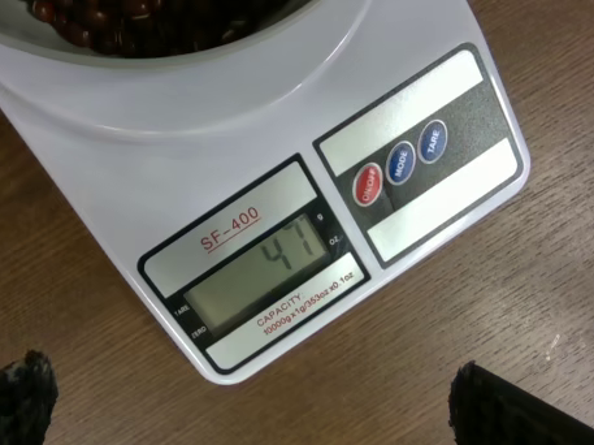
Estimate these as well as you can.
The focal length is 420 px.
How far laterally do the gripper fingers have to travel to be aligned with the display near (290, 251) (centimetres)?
right: 1.1 cm
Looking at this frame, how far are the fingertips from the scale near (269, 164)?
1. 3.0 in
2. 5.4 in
1. 3.0 in
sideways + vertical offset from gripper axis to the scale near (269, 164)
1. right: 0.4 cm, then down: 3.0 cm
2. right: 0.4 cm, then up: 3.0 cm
2. right: 0.4 cm, then up: 3.0 cm
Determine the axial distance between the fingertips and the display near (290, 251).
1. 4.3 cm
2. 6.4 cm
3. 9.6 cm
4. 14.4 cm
2. 6.4 cm
